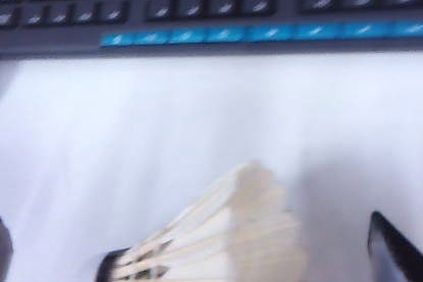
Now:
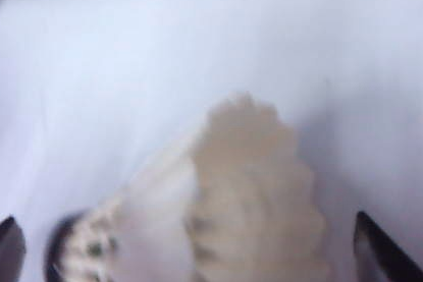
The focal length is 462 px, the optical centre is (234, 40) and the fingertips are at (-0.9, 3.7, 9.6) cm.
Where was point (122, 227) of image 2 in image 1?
[168, 256]
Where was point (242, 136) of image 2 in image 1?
[259, 190]
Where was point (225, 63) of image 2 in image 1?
[225, 133]
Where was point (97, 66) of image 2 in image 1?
[113, 131]
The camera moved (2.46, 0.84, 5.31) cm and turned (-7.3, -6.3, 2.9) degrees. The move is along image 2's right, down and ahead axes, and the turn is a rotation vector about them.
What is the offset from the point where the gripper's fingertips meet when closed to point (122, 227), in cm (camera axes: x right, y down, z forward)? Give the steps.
Match in image 1: (168, 256)
Lens distortion: small
Without the rotation = (168, 256) rotated by (7.3, 6.3, -2.9) degrees = (230, 188)
Disparity in x = 230 - 122 = 108 px
Pixels from centre = 230 - 234 = -4 px
Depth = (focal length × move right - pixels from centre × move ahead) / disparity = (462 × 2.46 - (-4) × 5.31) / 108 = (1136.52 - (-21.24)) / 108 = 1157.76 / 108 = 10.7 cm
Right of the camera = (x - centre x) × depth / focal length = (122 - 234) × 10.7 / 462 = -2.6 cm
Down from the camera = (y - centre y) × depth / focal length = (227 - 40) × 10.7 / 462 = 4.3 cm
From the fingertips = (right, down, depth) - fingertips = (-2.6, 4.3, 10.7) - (-0.9, 3.7, 9.6) = (-1.7, 0.6, 1.1) cm
If I closed now, would that point be between the fingertips? maybe
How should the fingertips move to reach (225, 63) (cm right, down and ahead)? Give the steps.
Match in image 1: (225, 133)
Lens distortion: small
Without the rotation = (225, 133) rotated by (7.3, 6.3, -2.9) degrees = (279, 72)
Disparity in x = 279 - 225 = 54 px
Pixels from centre = 279 - 234 = 45 px
Depth = (focal length × move right - pixels from centre × move ahead) / disparity = (462 × 2.46 - 45 × 5.31) / 54 = (1136.52 - 238.95) / 54 = 897.57 / 54 = 16.6 cm
Right of the camera = (x - centre x) × depth / focal length = (225 - 234) × 16.6 / 462 = -0.3 cm
Down from the camera = (y - centre y) × depth / focal length = (63 - 40) × 16.6 / 462 = 0.8 cm
From the fingertips = (right, down, depth) - fingertips = (-0.3, 0.8, 16.6) - (-0.9, 3.7, 9.6) = (0.6, -2.9, 7.0) cm
If I closed now, would that point be between the fingertips? no
